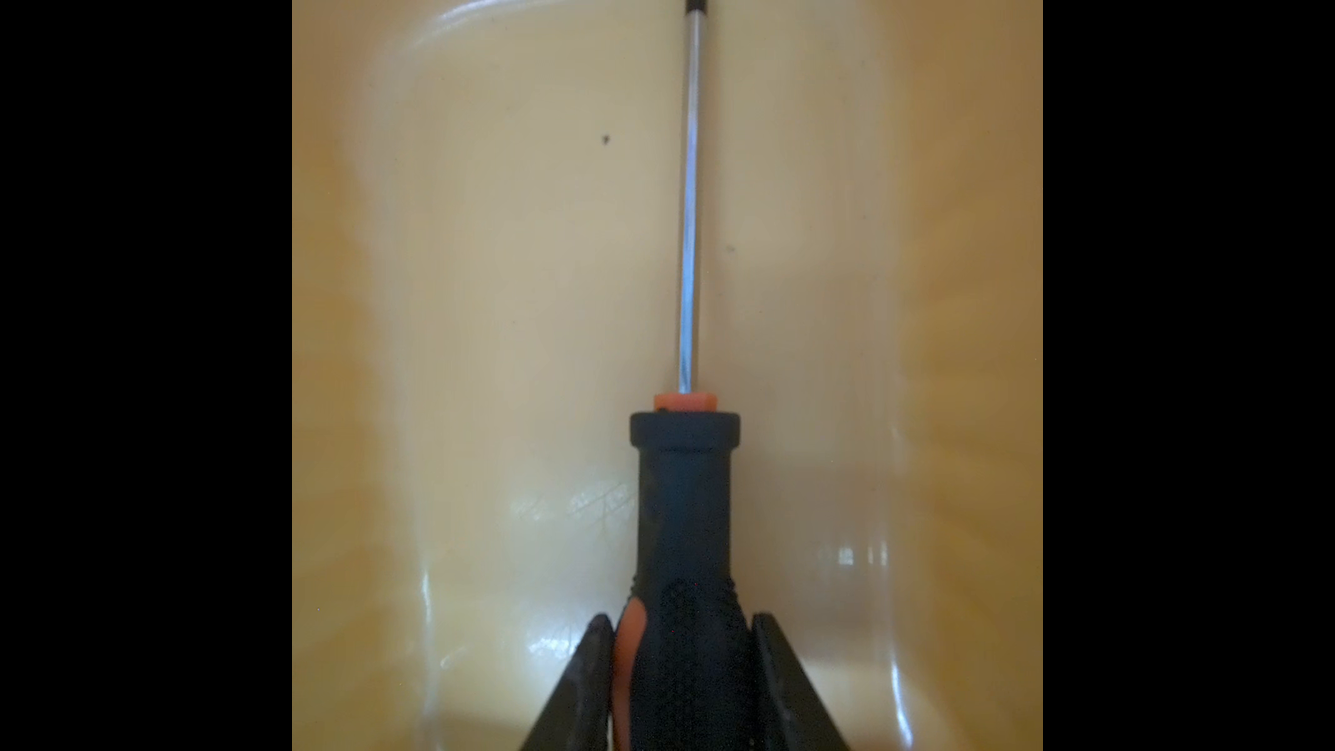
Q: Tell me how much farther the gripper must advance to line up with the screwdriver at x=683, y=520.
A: about 6 mm
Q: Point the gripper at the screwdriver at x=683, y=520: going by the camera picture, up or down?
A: up
